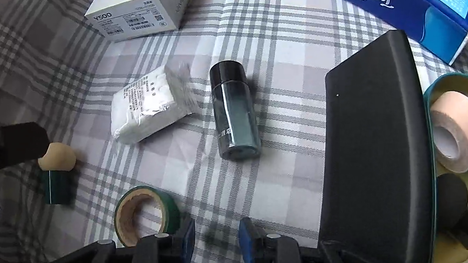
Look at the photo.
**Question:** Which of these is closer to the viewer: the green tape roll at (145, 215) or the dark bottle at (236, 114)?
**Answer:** The dark bottle.

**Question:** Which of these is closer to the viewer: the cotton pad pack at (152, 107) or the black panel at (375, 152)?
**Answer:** The black panel.

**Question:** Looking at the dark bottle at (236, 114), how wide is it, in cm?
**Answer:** Approx. 2.7cm.

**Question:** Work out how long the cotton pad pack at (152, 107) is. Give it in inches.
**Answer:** Approx. 2.8in.

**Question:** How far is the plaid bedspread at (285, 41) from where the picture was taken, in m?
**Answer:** Approx. 0.195m.

